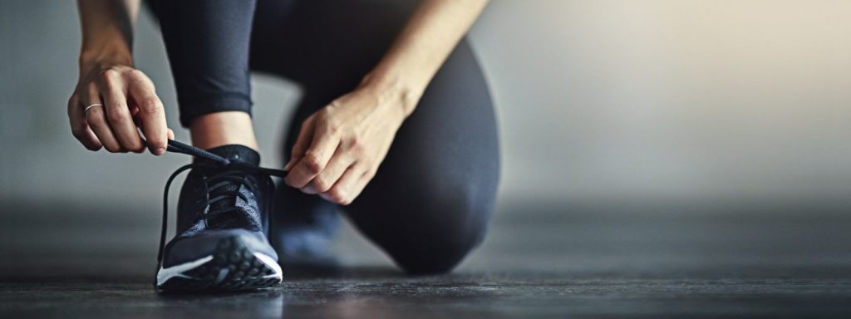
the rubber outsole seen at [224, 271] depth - 91 cm.
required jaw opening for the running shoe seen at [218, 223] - 9 cm.
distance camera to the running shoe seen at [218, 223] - 97 cm.
